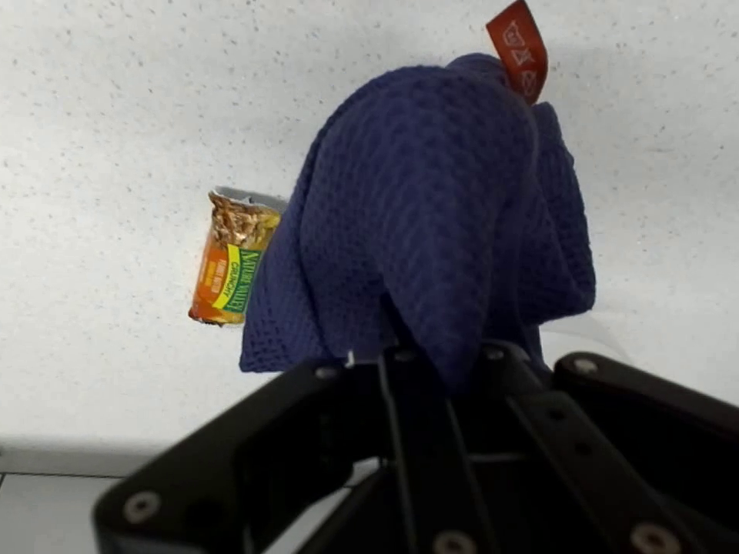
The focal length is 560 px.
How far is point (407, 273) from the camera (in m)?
0.124
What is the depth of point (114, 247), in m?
0.413
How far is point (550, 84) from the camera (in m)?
0.329
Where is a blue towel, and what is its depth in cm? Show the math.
Pixel: (434, 218)
Edge pixels: (416, 341), (440, 67)
Apparent span = √((440 - 416)² + (341 - 67)²) = 275 px
Physical span ≈ 6.3 cm
Depth = focal length × physical span / apparent span = 560 × 6.3 / 275 = 12.8 cm
